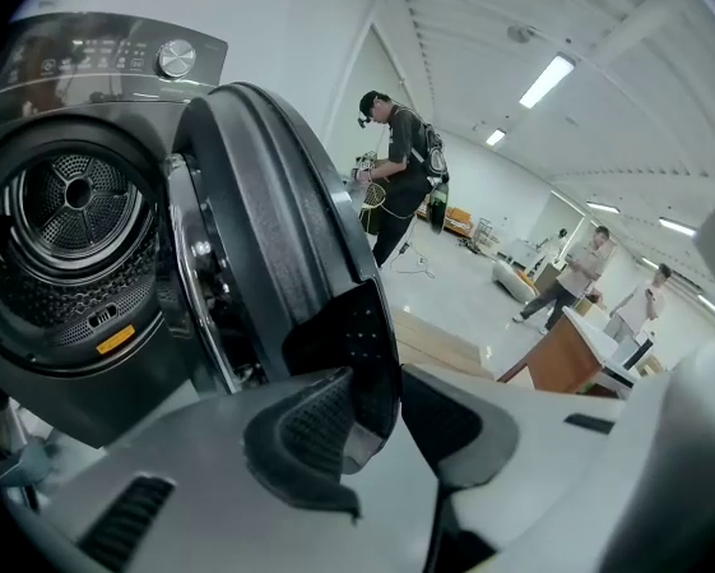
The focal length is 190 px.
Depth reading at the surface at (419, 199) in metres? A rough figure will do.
1.2 m
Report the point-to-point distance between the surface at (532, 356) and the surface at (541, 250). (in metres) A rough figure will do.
4.9 m
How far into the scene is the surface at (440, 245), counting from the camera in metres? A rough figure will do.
3.5 m
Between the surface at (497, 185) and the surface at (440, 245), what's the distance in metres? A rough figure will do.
2.9 m
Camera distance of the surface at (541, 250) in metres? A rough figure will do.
3.6 m
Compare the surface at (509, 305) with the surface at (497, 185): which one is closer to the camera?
the surface at (509, 305)
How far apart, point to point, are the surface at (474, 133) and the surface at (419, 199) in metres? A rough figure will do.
4.6 m
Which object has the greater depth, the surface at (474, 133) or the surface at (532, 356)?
the surface at (474, 133)
